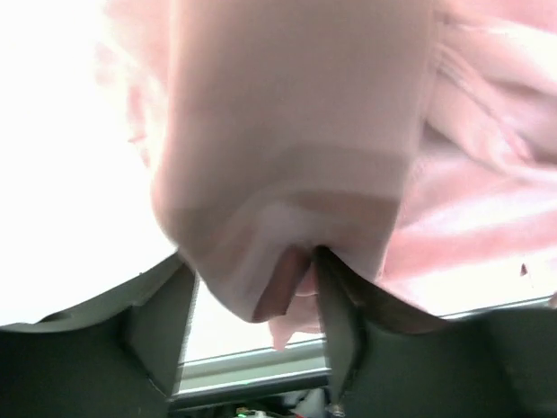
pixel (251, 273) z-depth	0.138 m
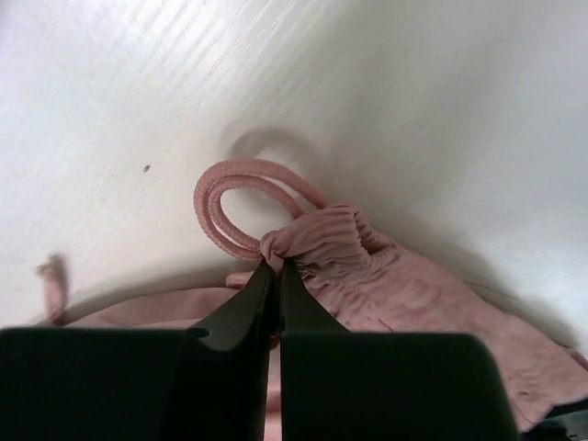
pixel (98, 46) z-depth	0.119 m
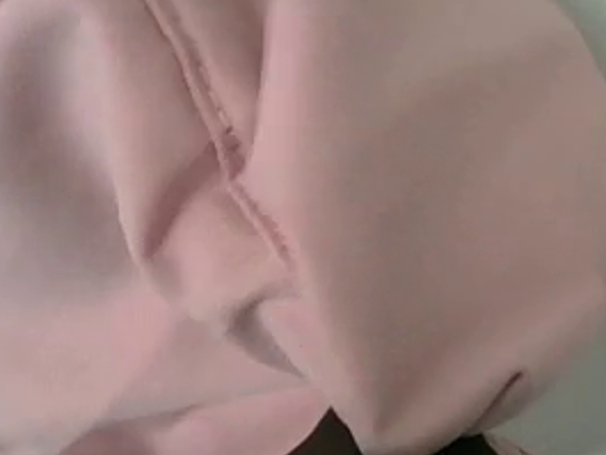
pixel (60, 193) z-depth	0.232 m
